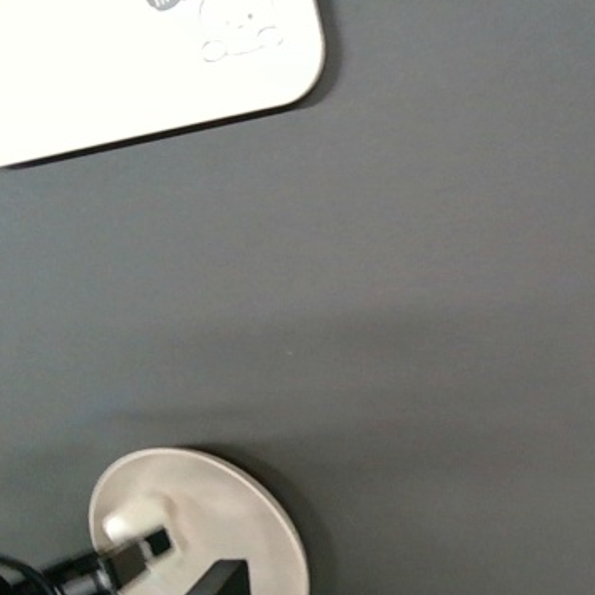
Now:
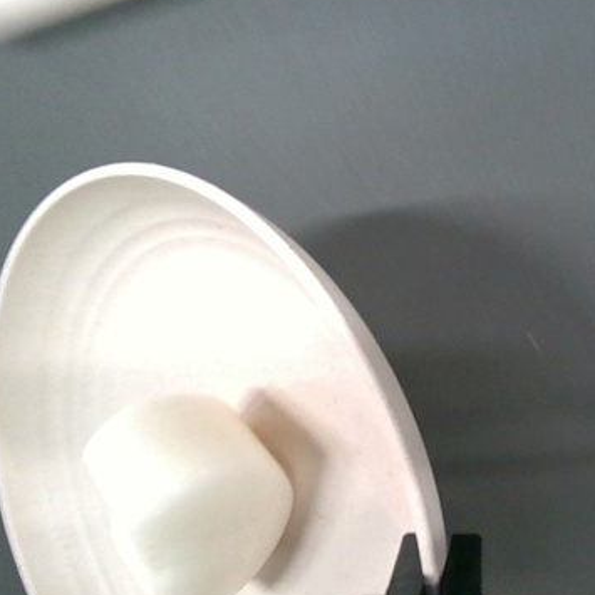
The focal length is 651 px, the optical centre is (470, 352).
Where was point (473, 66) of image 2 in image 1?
[251, 210]
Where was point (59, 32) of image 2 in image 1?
[34, 171]
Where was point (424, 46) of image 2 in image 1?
[226, 198]
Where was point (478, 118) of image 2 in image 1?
[255, 237]
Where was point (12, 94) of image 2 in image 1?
[9, 202]
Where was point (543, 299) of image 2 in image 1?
[296, 334]
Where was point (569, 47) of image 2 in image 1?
[297, 205]
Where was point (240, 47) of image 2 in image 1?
[132, 189]
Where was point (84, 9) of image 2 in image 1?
[48, 161]
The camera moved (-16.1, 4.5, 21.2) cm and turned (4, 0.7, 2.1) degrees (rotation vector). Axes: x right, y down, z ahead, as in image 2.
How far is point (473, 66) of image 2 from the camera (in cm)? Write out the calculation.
Match in image 1: (251, 210)
Lens distortion: small
Without the rotation = (251, 210) rotated by (-4, -0.7, -2.1) degrees = (241, 265)
Shift in x = 241 - 473 = -232 px
Pixels from centre = 241 - 470 = -229 px
Depth = (focal length × move right - pixels from centre × move ahead) / shift = (651 × (-16.1) - (-229) × 21.2) / (-232) = (-10481.1 - (-4854.8)) / (-232) = -5626.3 / (-232) = 24.3 cm
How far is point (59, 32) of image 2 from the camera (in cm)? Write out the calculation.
Match in image 1: (34, 171)
Lens distortion: small
Without the rotation = (34, 171) rotated by (-4, -0.7, -2.1) degrees = (24, 234)
Shift in y = 234 - 32 = 202 px
Pixels from centre = 234 - 352 = -118 px
Depth = (focal length × move down - pixels from centre × move ahead) / shift = (651 × 4.5 - (-118) × 21.2) / 202 = (2929.5 - (-2501.6)) / 202 = 5431.1 / 202 = 26.9 cm
